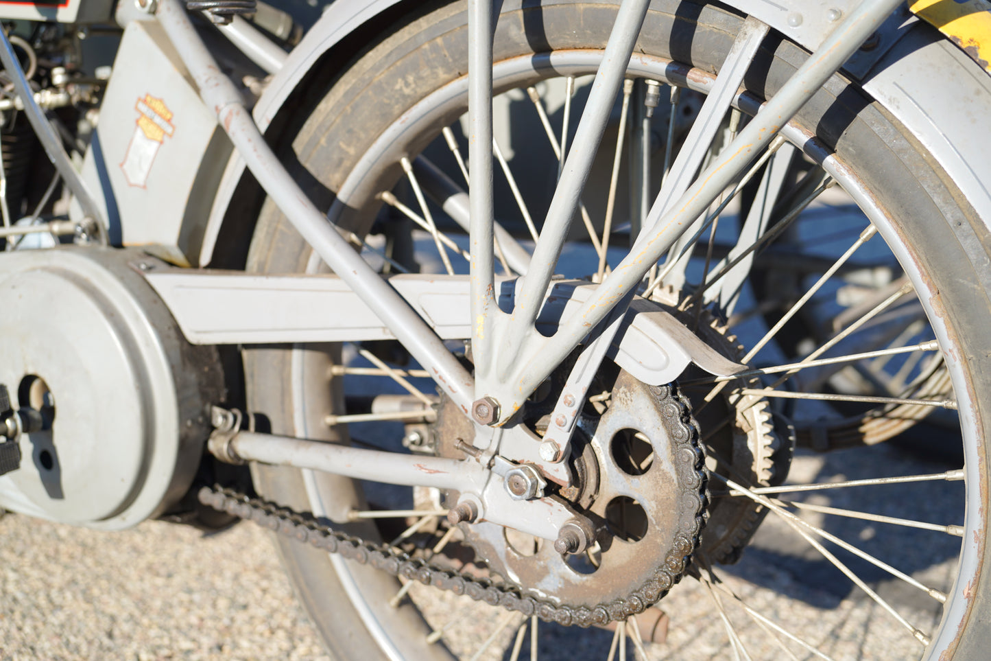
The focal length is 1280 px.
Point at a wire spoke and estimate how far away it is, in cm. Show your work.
Pixel: (815, 363)
Endpoints: (679, 383), (939, 345)
Size in the image = √((939 − 679)² + (383 − 345)²) = 263 px
True size ≈ 22.5 cm
Depth = focal length × true size / size in the image = 1280 × 22.5 / 263 = 109.5 cm
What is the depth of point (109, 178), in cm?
134.7
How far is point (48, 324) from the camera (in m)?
1.29
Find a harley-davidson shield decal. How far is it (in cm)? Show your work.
Pixel: (147, 139)
Endpoints: (132, 184), (160, 98)
Size in the image = √((160 − 132)² + (184 − 98)²) = 90 px
True size ≈ 9.3 cm
Depth = focal length × true size / size in the image = 1280 × 9.3 / 90 = 132.3 cm
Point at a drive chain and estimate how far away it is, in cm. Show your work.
Pixel: (483, 585)
Endpoints: (202, 501), (694, 545)
Size in the image = √((694 − 202)² + (545 − 501)²) = 494 px
True size ≈ 46.8 cm
Depth = focal length × true size / size in the image = 1280 × 46.8 / 494 = 121.3 cm
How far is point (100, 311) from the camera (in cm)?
126.0
